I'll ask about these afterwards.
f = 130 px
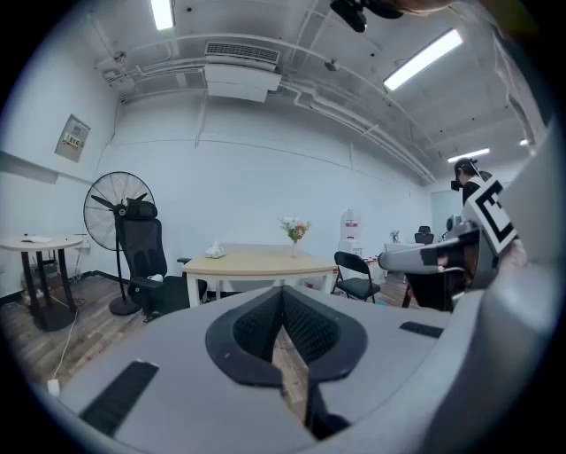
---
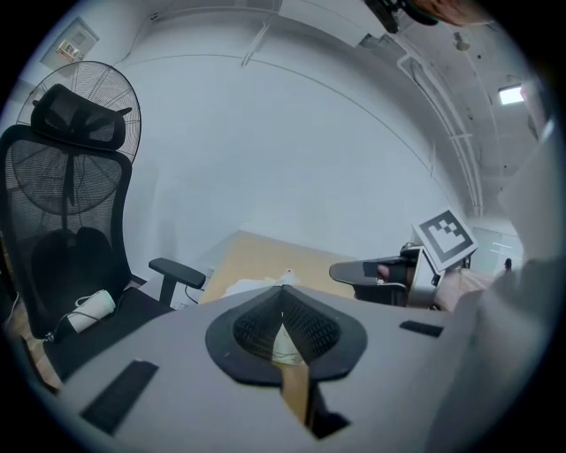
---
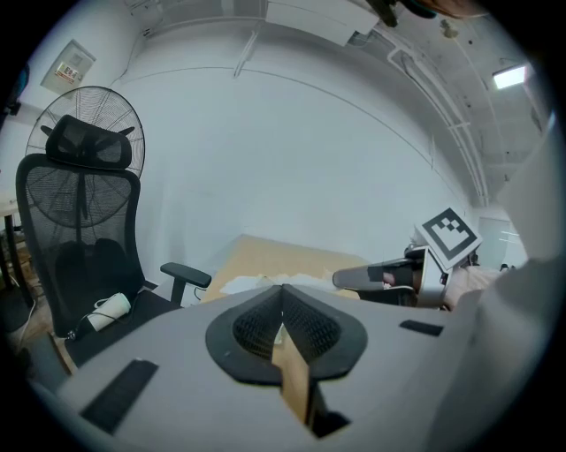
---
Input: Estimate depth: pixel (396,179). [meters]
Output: 1.07
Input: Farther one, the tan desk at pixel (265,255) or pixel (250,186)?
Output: pixel (250,186)
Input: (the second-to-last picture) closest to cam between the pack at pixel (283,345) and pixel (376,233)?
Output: pack at pixel (283,345)
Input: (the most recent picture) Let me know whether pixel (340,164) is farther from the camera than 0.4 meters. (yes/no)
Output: yes
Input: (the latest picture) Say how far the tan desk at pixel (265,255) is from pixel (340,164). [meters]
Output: 0.89
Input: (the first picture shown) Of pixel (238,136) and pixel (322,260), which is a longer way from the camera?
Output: pixel (238,136)
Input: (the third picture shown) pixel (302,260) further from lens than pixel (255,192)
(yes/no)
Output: no
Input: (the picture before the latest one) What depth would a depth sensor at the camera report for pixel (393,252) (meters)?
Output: 1.21
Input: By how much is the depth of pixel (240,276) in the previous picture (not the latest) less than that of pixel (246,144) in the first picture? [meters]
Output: 1.33
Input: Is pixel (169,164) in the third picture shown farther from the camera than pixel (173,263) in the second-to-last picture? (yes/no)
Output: yes
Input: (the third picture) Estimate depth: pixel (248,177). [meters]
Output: 0.87
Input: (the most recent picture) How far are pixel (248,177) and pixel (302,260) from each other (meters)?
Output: 0.64
